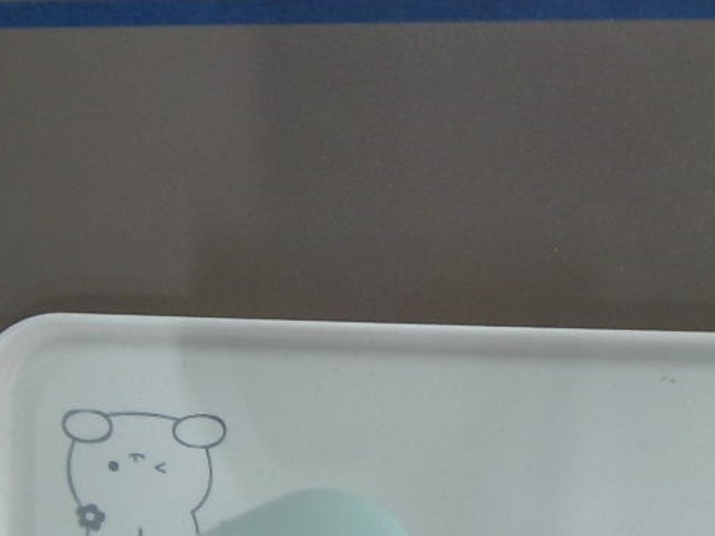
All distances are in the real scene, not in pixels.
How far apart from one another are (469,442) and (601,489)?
48 mm

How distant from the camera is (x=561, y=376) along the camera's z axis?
0.242 metres

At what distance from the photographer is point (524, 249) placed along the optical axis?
0.246 meters

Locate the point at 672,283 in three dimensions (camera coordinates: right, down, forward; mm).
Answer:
(109, 5, 241)

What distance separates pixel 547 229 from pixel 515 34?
0.069 meters

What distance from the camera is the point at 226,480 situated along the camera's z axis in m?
0.253

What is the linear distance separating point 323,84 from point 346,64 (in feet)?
0.035

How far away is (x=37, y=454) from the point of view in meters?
0.259

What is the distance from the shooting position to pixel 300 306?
0.253 metres

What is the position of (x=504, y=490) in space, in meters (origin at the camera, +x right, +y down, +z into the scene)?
(0.052, 0.078, 0.244)

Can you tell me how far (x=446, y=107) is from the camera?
0.814ft

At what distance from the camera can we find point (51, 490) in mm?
259

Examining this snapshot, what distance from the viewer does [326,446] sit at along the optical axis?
0.250 m

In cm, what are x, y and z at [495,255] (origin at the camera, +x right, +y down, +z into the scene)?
(4.9, -0.4, 24.7)

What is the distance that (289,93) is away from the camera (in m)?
0.253

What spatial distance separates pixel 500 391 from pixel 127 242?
144mm

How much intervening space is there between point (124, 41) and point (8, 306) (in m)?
0.106

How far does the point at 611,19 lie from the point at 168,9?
156 millimetres
